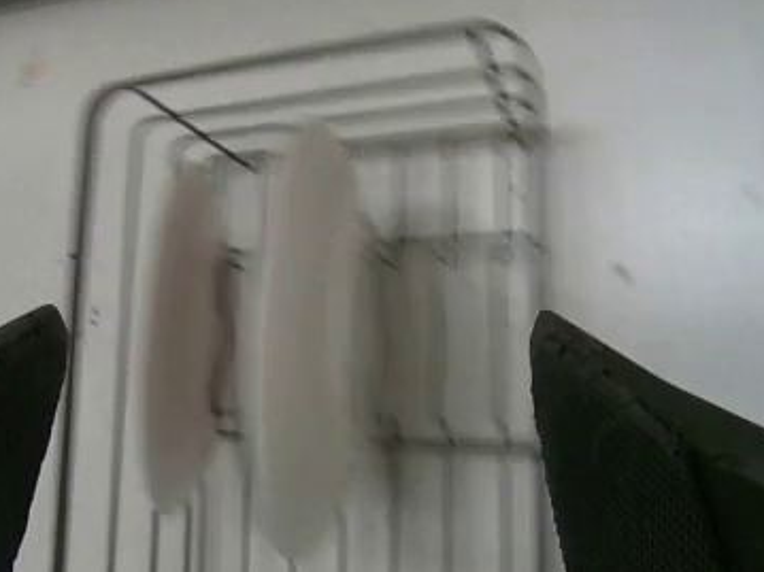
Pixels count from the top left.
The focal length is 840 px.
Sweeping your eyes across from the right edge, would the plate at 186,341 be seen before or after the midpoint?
After.
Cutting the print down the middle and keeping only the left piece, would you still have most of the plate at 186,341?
Yes.
